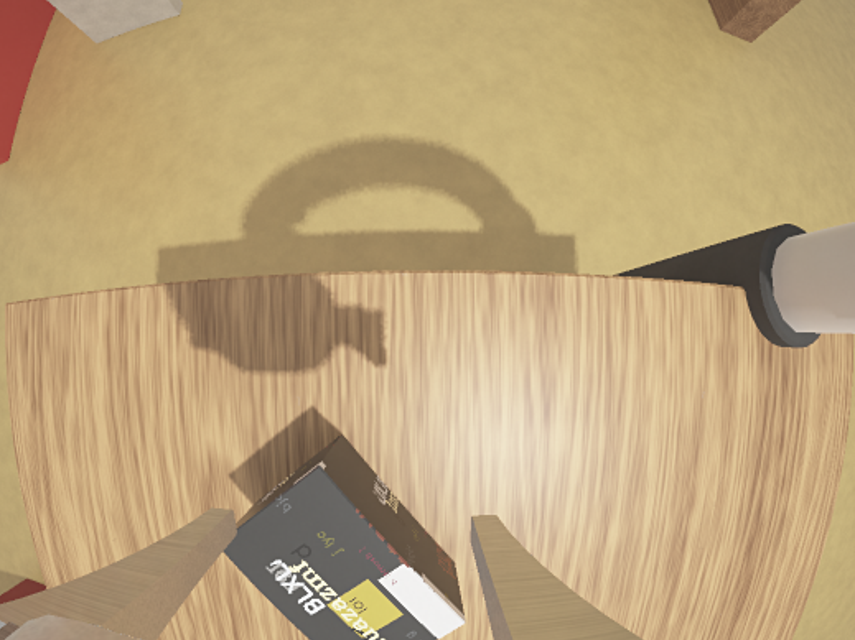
Query: Would moving the gripper 7 centimetres in its pointing direction leave it still before the spot at pixel [252, 394]? Write 1 for yes and 0 for no.
Result: 1
Query: Verify: TCP axis passes within 2.3 centimetres of the box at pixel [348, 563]. Write 1 for yes and 0 for no.
Result: 0
Query: Lateral offset, tool tip to the spot at pixel [252, 394] in centimeters? Digits only. Use signs: + is right.
Result: -7.8
Query: In the wrist camera image, what side-to-side and up-down translation aligns the tool tip with the spot at pixel [175, 382] in centimeters? Digits only. Count right and down as positive.
Result: [-13.2, -2.0]
